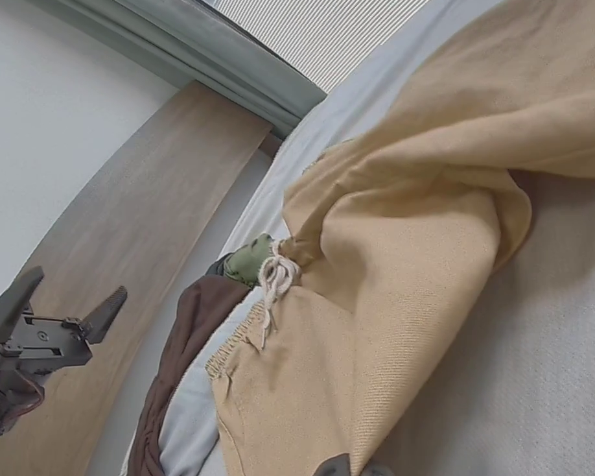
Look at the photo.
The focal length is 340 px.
How far away does point <96, 458> sit from the point where this was shot? No need to be exact. Tell me briefly.
679mm from the camera.
Quick one: depth of point <218, 465>? No need to be exact. Tell me briefly.
Depth: 289mm.
Let me know the depth of point <572, 200>. No need to be exact. Tell me briefly.
Looks like 118mm.
Estimate depth: point <465, 421>. No need to be exact. Tell me briefly.
I'd say 110mm.
For this image, determine the depth of point <129, 207>. No need to be exact. Tell me briefly.
Close to 1012mm.
Estimate the distance from the camera to point <108, 80>. No need to be exact. Tell me briefly.
Estimated at 1242mm.
Report the depth value at point <441, 141>. No need to be exact. Tell me briefly.
138mm.
